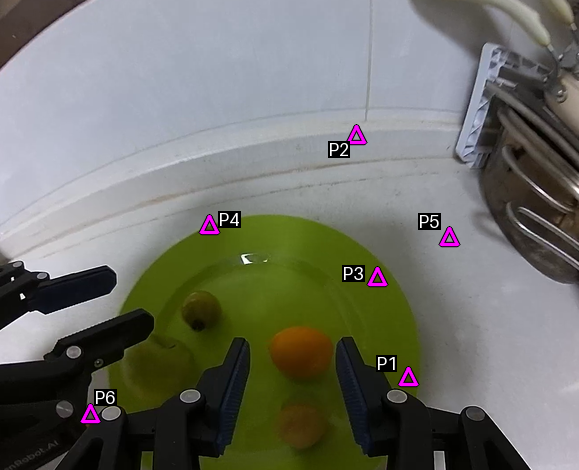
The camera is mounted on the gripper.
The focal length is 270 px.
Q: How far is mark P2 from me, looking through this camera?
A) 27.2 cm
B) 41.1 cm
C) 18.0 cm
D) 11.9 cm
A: A
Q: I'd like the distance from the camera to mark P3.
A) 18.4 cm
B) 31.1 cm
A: A
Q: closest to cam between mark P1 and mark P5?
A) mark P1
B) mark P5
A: A
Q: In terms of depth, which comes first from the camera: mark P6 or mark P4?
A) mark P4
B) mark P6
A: B
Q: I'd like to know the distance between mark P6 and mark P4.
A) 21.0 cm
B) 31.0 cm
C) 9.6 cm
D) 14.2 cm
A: A
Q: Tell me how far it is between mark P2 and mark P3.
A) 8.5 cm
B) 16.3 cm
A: B
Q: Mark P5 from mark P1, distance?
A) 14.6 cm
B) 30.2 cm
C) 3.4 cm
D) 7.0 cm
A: A
